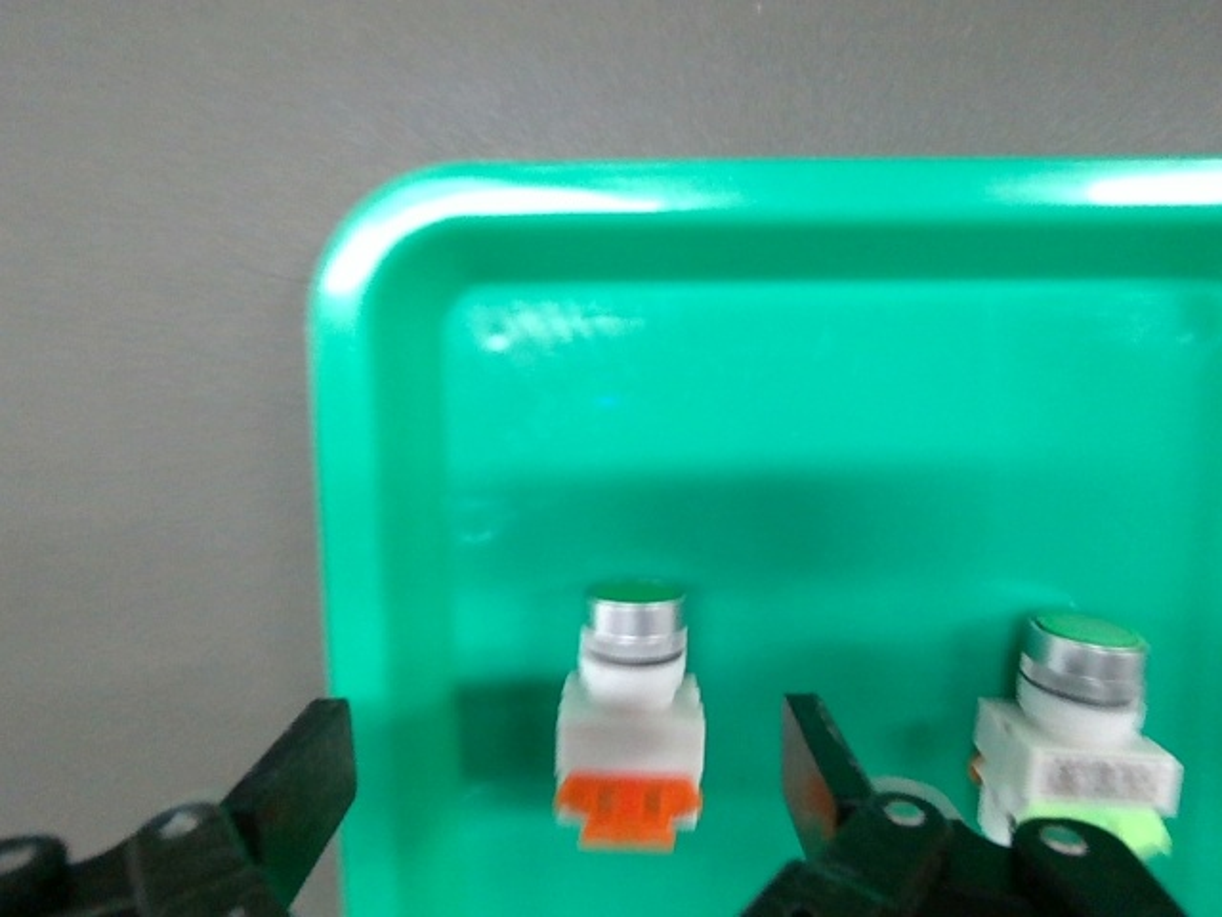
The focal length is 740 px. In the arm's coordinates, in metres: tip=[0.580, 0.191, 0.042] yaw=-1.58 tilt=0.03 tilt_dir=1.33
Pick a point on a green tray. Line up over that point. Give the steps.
Green tray: pixel (892, 405)
Going straight down, the gripper lands at: (578, 707)
Gap right in the image ≈ 0.083 m
Gap up in the image ≈ 0.075 m
Image right, in the arm's axes = (cos(yaw), sin(yaw)) = (cos(-1.58), sin(-1.58)) = (-0.009, -1.000)
Image up, in the arm's axes = (-sin(yaw), cos(yaw)) = (1.000, -0.009)
Move = gap right × image right + gap up × image up = 0.083 × (-0.009, -1.000) + 0.075 × (1.000, -0.009) = (0.074, -0.084) m
New position = tip + move = (0.580, 0.191) + (0.074, -0.084) = (0.654, 0.107) m
Length of the move = √(0.074² + (-0.084)²) = 0.112 m
Lined up before the move (within 0.02 m)? 0.112 ≥ 0.02, so no
